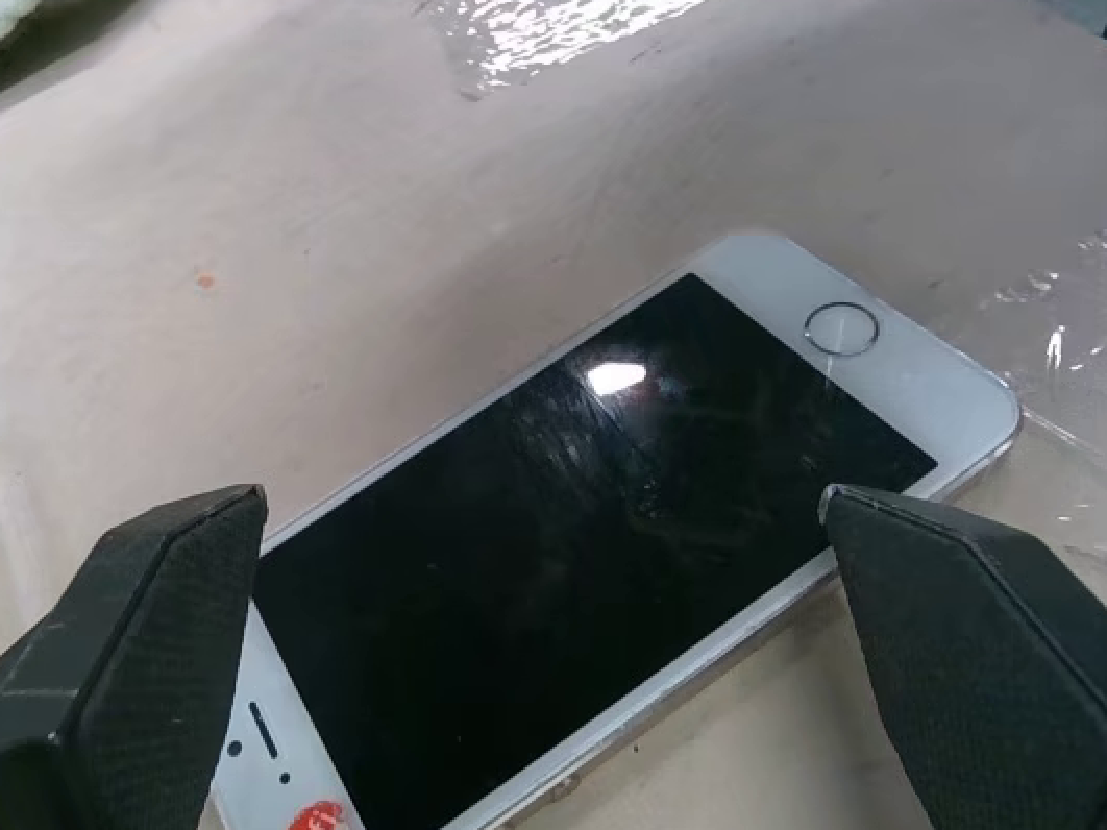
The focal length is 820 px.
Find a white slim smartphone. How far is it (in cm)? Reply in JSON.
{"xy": [616, 376], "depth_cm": 12.8}
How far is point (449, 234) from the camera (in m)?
0.161
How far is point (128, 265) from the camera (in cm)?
18.2
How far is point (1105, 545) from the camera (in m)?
0.101
